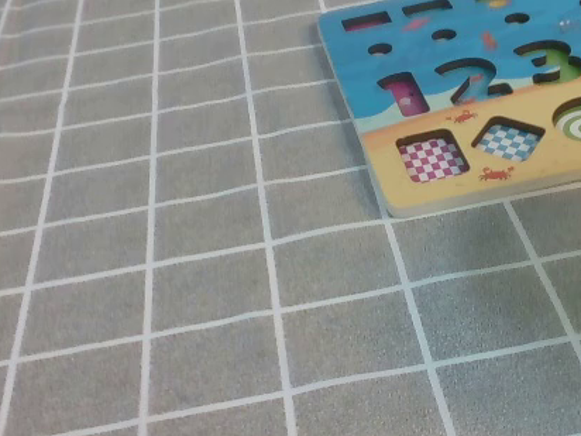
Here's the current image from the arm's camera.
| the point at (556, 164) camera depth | 34.4 cm |
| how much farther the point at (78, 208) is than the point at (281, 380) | 10.1 cm |
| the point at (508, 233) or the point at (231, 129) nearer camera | the point at (508, 233) |
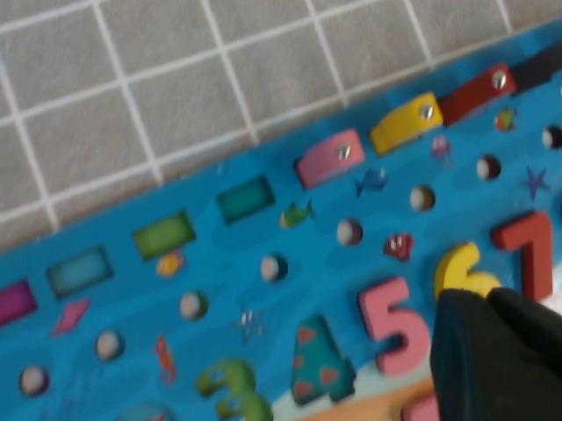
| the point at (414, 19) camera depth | 27.7 cm |
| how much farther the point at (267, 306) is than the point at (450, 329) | 13.9 cm |
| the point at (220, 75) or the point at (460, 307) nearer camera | the point at (460, 307) |
